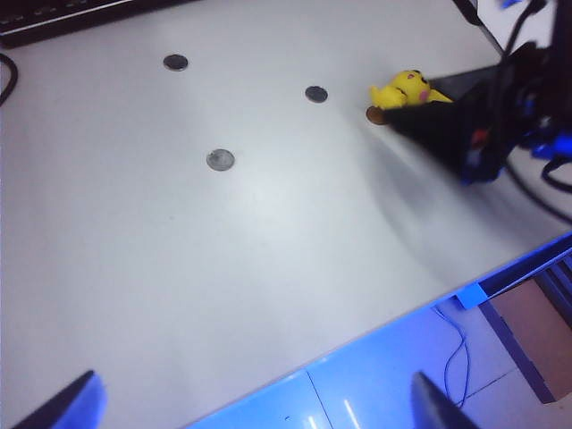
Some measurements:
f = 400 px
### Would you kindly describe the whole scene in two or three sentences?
A pale, smooth table fills most of the view, with several small round discs that look like coins and a little yellow figure near a blurred dark mechanical arm. Beyond the table's edge, the floor is lit in blue, and a thin cable and a brown object can be seen there. Dark, blurred gripper tips appear at the bottom of the picture.

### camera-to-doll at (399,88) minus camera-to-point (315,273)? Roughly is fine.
Estimated 7 centimetres.

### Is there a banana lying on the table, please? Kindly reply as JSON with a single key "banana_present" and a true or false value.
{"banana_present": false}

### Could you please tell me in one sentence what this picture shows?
It shows a pale tabletop with a few coin-like discs and a small yellow toy figure on it, with a dark robotic gripper or arm reaching in from the right.

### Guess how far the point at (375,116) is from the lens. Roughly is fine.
Roughly 33 centimetres.

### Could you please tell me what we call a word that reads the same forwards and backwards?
It is called a palindrome.

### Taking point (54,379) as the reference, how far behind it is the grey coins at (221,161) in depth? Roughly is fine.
The grey coins at (221,161) sit 8 centimetres further back.

